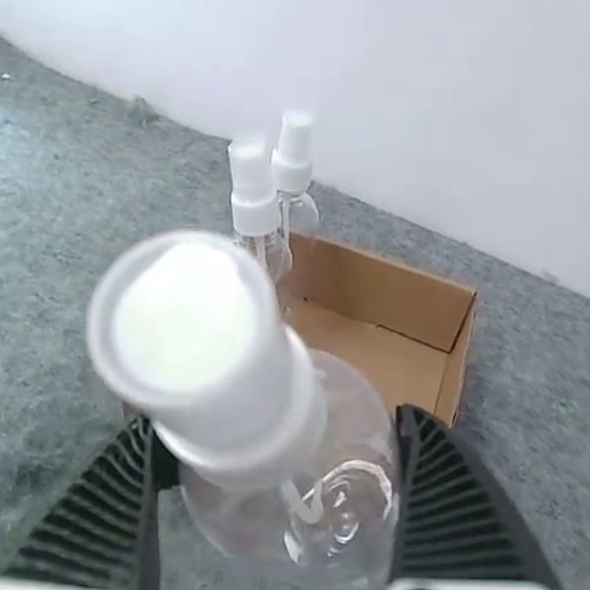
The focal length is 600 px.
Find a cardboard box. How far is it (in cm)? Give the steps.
Location: (389, 317)
Opposite edges: (288, 302), (465, 358)
Apparent span = √((465 − 288)² + (358 − 302)²) = 186 px
Actual span ≈ 14.8 cm
Depth = focal length × actual span / apparent span = 600 × 14.8 / 186 = 47.7 cm
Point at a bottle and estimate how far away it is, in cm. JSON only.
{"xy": [244, 166], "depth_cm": 32.5}
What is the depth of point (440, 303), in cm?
45.2
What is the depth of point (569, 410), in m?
0.443
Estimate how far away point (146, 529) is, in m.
0.094
